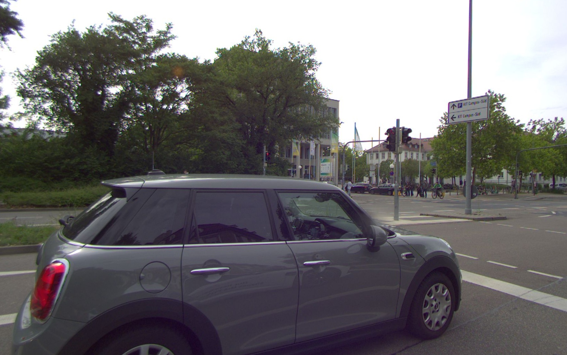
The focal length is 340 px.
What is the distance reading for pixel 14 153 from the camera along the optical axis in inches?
804

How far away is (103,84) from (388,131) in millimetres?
22625

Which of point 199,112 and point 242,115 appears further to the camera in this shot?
point 242,115

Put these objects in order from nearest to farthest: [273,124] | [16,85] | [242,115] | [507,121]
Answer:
1. [16,85]
2. [242,115]
3. [273,124]
4. [507,121]

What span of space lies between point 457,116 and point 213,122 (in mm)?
19817

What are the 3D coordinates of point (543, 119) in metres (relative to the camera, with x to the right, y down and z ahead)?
(46.80, -9.96, 60.27)

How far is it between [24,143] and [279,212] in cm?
2775

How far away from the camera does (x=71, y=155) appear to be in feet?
72.1

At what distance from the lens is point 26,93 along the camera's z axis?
20.5 m

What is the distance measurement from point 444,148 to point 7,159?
1661 inches

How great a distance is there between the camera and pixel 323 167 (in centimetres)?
5865

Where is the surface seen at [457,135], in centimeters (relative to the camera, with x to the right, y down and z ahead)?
(2157, -499, 4153)

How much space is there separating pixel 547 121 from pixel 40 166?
7534 centimetres

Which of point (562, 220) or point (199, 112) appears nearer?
point (562, 220)

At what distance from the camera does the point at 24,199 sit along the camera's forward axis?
14.9m

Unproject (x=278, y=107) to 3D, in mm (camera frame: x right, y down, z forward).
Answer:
(-529, -7212, 35977)

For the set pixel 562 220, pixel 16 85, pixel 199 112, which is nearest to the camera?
pixel 562 220

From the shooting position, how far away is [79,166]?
2150 centimetres

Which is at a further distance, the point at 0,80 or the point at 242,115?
the point at 242,115

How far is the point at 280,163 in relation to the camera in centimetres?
3509

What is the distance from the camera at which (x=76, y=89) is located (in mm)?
20926

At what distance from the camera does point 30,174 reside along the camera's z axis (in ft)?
66.9

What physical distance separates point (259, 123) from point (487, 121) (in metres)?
28.4
